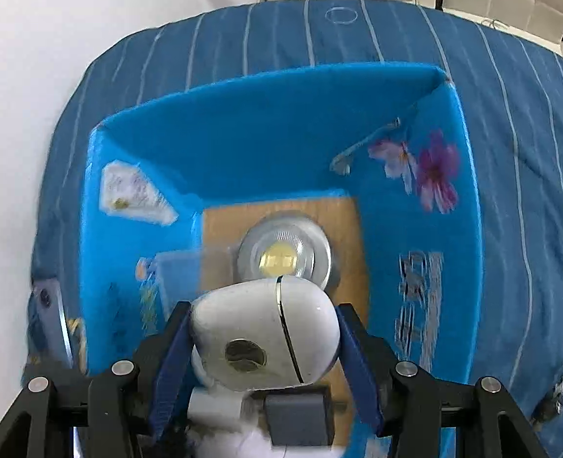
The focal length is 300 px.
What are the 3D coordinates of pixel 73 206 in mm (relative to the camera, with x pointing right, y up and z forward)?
(-306, 34, 367)

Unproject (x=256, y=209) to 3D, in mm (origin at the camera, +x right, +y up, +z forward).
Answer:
(-25, 19, 294)

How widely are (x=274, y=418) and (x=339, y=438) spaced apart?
0.246 feet

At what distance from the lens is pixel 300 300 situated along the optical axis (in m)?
0.096

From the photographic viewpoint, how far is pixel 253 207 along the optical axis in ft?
0.969

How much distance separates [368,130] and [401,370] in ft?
0.582

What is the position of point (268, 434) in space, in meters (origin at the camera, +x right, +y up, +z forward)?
(-0.010, -0.216, 0.264)

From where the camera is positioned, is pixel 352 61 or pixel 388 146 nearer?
pixel 388 146

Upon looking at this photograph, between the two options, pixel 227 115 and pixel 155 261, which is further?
pixel 155 261

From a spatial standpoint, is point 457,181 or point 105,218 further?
point 105,218

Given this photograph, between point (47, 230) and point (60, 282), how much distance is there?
3.51 inches

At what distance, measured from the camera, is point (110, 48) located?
0.379m

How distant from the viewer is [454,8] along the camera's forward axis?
529 mm

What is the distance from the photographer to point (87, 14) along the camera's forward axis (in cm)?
36.7

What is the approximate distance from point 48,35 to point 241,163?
44.9 centimetres

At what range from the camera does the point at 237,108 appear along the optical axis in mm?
197

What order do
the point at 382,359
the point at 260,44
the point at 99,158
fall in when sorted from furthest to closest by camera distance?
the point at 260,44
the point at 99,158
the point at 382,359

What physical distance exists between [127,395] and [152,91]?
0.378m

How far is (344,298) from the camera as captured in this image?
26.9 centimetres

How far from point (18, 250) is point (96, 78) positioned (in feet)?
1.029

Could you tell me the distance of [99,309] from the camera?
190 millimetres

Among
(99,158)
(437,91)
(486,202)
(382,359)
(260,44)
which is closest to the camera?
(382,359)

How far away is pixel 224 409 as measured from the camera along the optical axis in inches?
9.62
